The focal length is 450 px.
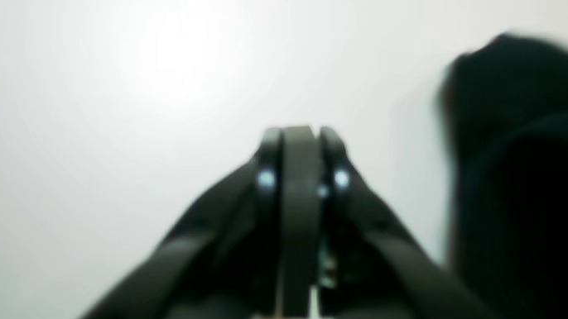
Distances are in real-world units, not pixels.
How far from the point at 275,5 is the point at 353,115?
5.7cm

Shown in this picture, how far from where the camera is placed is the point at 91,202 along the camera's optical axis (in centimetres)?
16.2

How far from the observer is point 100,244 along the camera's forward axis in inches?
6.27

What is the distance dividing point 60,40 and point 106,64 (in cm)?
1.9

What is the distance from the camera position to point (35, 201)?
0.16 m

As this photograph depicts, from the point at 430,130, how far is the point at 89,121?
13.7 cm

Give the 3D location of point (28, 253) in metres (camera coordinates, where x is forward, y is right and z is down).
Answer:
(0.154, -0.088, 0.033)

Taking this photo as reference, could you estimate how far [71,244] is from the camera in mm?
158

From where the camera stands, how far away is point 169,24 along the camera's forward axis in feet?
0.60

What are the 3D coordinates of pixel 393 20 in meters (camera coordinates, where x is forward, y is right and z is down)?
(0.202, 0.049, -0.062)

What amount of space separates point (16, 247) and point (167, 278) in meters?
0.11

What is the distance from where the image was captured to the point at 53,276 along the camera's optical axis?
0.506 feet

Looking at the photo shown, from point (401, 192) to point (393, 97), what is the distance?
42 millimetres

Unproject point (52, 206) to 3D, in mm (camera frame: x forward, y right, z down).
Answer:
(159, -82, 17)

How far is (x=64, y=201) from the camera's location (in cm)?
16.0

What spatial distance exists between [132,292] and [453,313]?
47 mm

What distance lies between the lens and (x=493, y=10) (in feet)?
0.70

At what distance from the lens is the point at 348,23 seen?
0.649ft
